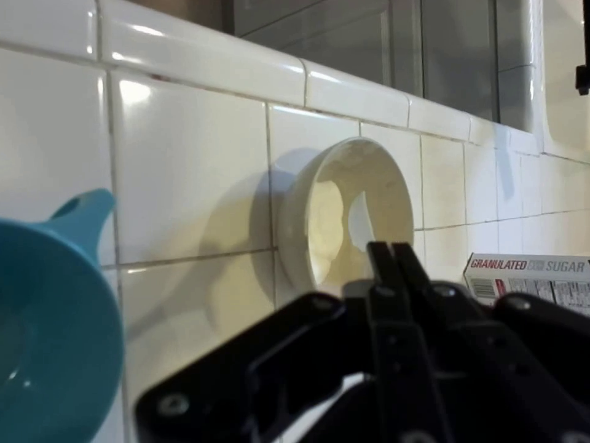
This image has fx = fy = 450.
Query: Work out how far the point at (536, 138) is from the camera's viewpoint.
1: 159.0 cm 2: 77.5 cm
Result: 2
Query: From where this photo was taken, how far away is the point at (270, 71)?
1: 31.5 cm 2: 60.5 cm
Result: 1
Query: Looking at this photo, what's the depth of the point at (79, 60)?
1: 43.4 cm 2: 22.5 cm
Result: 2
